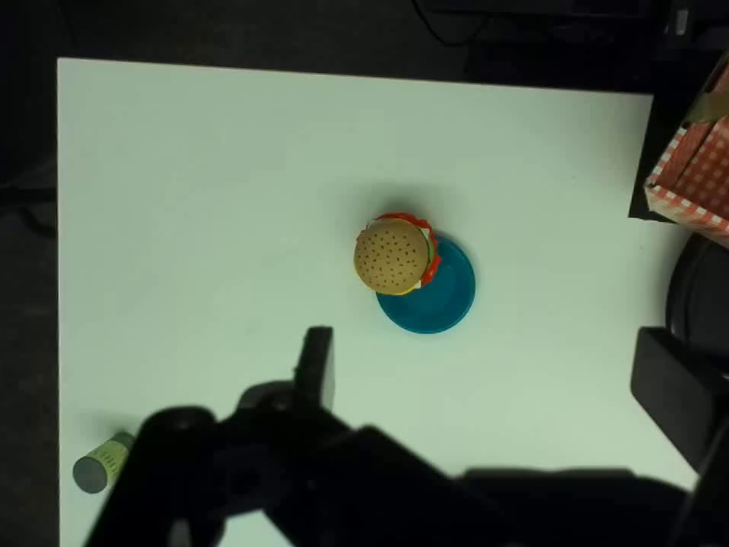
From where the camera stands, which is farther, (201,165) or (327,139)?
(201,165)

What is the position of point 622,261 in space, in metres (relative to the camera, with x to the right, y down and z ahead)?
(0.235, -0.011, 0.505)

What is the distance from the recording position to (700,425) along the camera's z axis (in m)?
0.127

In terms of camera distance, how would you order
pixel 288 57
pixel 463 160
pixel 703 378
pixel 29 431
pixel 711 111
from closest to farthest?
pixel 703 378, pixel 711 111, pixel 463 160, pixel 288 57, pixel 29 431

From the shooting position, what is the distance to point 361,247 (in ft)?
1.622

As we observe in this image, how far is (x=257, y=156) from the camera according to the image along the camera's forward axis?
575mm

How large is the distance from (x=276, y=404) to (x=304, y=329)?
1.578ft

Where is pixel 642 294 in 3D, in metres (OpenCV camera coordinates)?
(0.254, 0.019, 0.505)

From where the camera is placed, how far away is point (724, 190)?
45.4 centimetres

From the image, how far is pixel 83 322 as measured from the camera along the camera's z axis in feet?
2.173

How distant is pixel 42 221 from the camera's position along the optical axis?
5.161ft

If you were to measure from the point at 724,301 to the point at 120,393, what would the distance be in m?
0.643

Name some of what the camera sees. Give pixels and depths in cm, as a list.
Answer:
- burger (393, 257): 48.2 cm
- blue plate (436, 300): 54.8 cm

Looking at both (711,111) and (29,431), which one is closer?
(711,111)

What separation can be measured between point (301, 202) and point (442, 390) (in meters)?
0.240

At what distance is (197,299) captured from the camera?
61.9 centimetres

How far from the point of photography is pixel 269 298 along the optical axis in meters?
0.597

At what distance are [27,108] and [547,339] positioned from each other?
0.975 m
